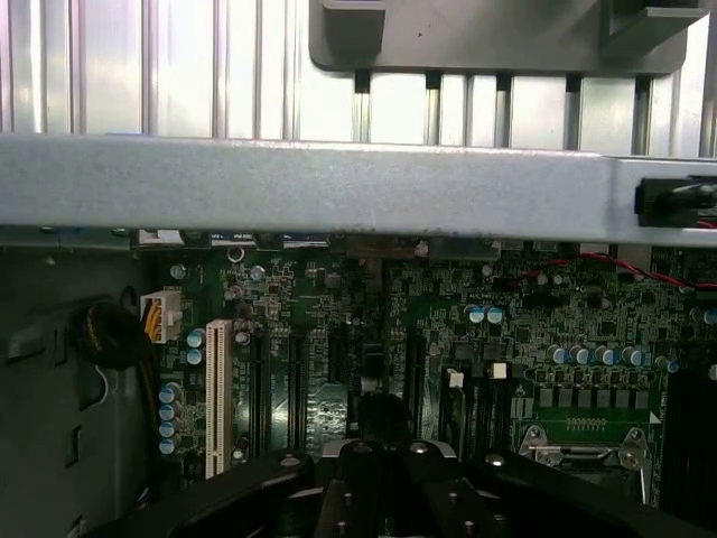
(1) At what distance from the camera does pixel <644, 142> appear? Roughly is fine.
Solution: 25 cm.
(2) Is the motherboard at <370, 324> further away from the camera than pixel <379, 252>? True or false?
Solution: True.
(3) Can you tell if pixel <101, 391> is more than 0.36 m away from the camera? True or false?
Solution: False.
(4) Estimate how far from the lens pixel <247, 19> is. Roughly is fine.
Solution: 24 cm.
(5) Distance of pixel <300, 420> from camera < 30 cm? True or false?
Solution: True.
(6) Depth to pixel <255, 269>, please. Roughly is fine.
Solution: 23 cm.
